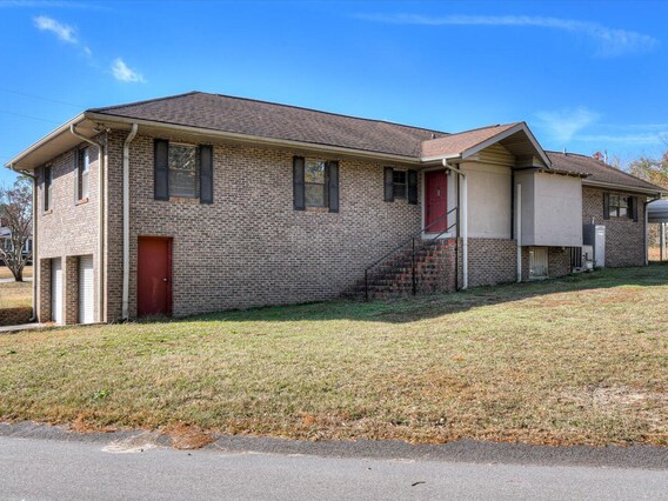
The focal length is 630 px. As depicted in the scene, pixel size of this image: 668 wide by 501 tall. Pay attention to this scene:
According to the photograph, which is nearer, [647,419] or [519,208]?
[647,419]

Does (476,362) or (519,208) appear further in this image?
(519,208)

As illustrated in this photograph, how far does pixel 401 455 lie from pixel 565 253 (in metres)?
16.7

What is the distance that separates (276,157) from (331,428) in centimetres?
1096

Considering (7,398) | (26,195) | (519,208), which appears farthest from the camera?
(26,195)

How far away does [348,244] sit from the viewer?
17.3 metres

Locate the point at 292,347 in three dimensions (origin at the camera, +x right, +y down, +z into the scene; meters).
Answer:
(-0.63, 1.47, 9.56)

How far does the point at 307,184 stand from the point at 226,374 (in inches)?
373

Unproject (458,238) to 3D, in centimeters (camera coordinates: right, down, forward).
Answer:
(348, -35, 1754)

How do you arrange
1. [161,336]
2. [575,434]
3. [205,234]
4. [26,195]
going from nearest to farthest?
[575,434] → [161,336] → [205,234] → [26,195]

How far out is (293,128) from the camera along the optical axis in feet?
55.4

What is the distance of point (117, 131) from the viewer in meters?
13.9

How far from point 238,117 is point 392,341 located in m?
8.87

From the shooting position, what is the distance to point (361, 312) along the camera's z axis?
13.4 metres

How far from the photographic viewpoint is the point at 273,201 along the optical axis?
16.1 meters

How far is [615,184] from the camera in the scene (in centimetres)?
2339

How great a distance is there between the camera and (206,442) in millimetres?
5978

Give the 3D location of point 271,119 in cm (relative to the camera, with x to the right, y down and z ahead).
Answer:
(-171, -358, 1717)

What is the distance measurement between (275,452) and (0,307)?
17863mm

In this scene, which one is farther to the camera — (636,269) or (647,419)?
(636,269)

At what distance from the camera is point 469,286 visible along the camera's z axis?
57.6ft

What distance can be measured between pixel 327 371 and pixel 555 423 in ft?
9.59

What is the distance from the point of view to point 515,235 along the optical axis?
19.0 meters
